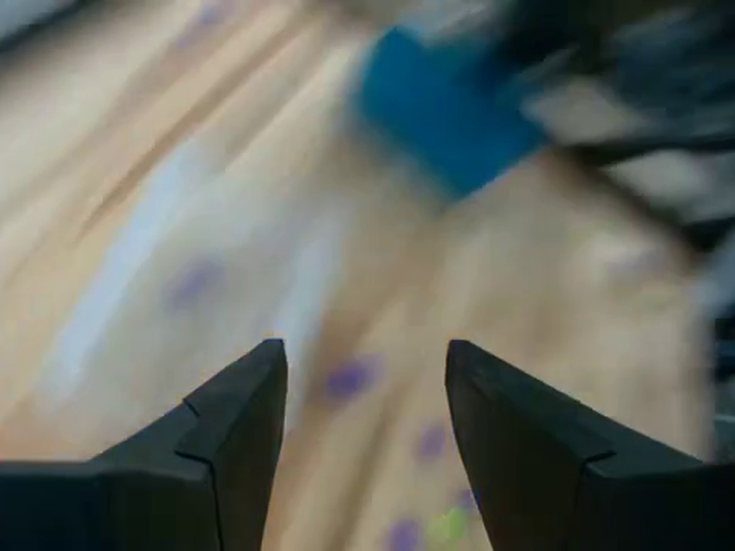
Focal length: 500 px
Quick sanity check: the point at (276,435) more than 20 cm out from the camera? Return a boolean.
false

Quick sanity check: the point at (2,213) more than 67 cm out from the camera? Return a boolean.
false

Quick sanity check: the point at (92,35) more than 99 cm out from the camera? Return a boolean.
false

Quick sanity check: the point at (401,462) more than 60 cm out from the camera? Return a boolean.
false

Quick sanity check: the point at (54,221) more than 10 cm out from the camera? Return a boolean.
true

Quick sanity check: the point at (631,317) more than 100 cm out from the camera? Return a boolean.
false

